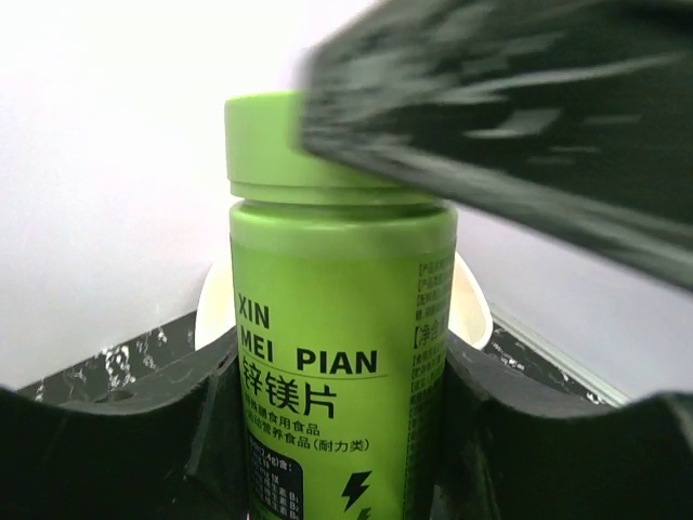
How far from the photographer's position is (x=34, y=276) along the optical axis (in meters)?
0.613

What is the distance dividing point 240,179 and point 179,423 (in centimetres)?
4.2

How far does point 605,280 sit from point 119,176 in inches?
29.53

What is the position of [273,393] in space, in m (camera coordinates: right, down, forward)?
(-0.015, 0.026, 0.083)

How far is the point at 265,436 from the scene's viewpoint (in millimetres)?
89

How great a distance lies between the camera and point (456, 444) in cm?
9.1

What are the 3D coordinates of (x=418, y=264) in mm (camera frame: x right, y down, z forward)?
(12, 0, 74)

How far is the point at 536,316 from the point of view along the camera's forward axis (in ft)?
2.538

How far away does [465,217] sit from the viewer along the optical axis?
841 mm

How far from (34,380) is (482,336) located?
2.405ft

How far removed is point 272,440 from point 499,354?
0.698 meters

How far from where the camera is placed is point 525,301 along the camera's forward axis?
31.12 inches

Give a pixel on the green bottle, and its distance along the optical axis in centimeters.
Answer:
(337, 326), 7.5 centimeters

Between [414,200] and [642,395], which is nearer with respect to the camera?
[414,200]

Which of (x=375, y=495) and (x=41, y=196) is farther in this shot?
(x=41, y=196)

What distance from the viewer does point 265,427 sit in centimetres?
8.8

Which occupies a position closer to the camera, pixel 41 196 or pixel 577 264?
pixel 41 196

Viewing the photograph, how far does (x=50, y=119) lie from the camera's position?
531mm
